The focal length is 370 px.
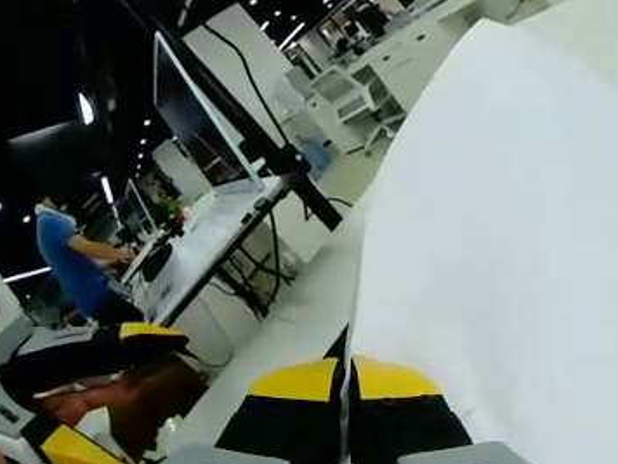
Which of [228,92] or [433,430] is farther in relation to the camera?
[228,92]

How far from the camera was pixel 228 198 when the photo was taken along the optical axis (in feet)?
2.01

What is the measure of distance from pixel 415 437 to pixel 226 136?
410mm

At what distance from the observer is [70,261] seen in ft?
5.73

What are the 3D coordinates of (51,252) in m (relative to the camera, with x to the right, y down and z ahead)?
(-1.478, 0.148, 1.727)

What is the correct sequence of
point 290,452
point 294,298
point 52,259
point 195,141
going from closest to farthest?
1. point 290,452
2. point 294,298
3. point 195,141
4. point 52,259

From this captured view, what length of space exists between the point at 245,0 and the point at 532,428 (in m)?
5.78

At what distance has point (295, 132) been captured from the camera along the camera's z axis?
420.1 cm

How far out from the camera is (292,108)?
12.691ft

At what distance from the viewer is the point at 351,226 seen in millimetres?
543

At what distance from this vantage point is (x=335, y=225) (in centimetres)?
65.7

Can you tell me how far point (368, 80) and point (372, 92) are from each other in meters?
0.12

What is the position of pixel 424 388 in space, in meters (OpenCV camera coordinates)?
(0.030, 0.042, 0.088)

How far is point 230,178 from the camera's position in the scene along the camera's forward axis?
551 mm

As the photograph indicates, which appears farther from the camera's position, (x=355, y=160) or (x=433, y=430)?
(x=355, y=160)

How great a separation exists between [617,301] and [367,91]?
3.05m

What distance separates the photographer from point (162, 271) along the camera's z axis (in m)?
0.63

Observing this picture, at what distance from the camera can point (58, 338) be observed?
0.700 ft

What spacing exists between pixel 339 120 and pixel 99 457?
3446 mm

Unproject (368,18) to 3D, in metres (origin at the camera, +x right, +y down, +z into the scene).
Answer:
(0.791, -2.935, 4.405)

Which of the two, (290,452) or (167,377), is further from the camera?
(167,377)

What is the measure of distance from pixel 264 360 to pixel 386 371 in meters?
0.35

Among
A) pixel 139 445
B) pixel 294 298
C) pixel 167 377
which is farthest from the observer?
pixel 167 377
